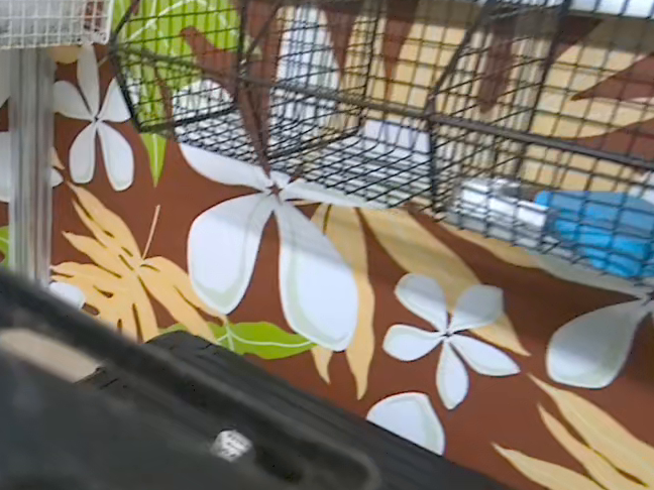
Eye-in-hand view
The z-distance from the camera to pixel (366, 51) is 54.3 cm.
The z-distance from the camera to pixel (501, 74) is 50.3 cm.
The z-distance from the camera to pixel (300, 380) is 63.7 cm.
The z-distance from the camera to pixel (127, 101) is 63.9 cm.
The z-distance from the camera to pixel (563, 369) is 52.9 cm.
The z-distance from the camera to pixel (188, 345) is 61.6 cm.
